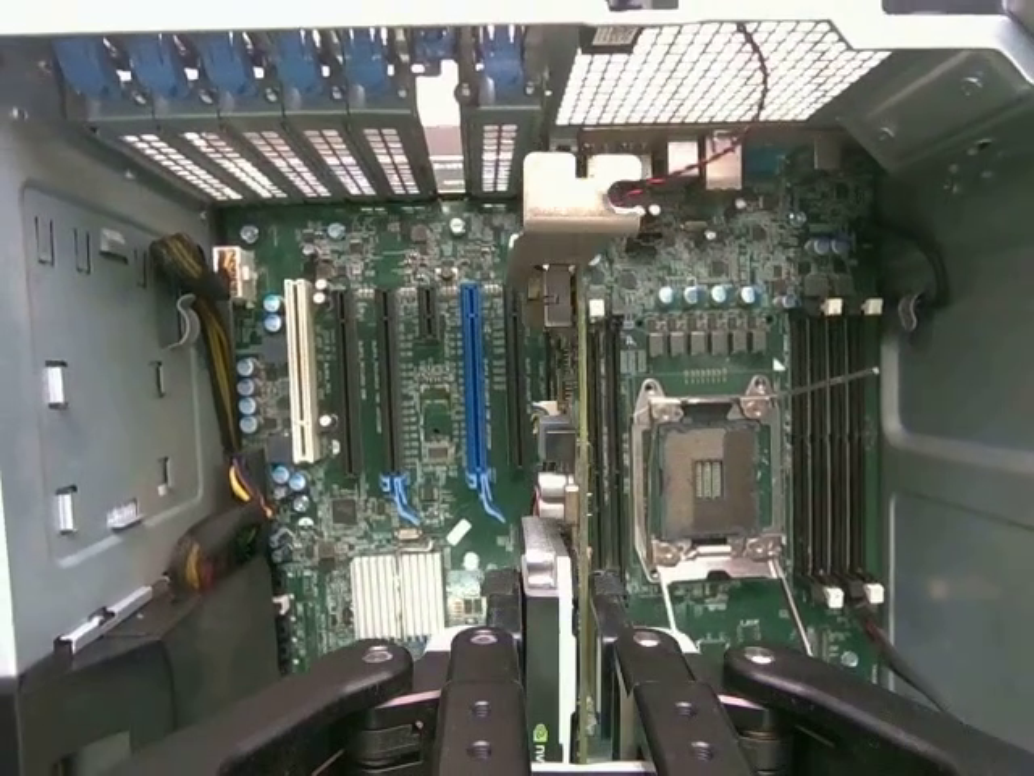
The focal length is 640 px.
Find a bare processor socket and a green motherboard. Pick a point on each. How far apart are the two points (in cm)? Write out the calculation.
Bare processor socket: at (706, 479), depth ~ 32.0 cm
Green motherboard: at (428, 406), depth ~ 31.2 cm
Offset in the image plane ~ 14.3 cm
Depth offset = 32.0 - 31.2 = 0.8 cm
Total distance = sqrt(offset in the image plane**2 + depth offset**2) = sqrt(14.3**2 + 0.8**2) = 14.3 cm
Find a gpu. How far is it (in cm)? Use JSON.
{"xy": [548, 621], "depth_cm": 12.9}
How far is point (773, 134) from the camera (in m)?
0.292
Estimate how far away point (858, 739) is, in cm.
8.4
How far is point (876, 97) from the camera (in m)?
0.241
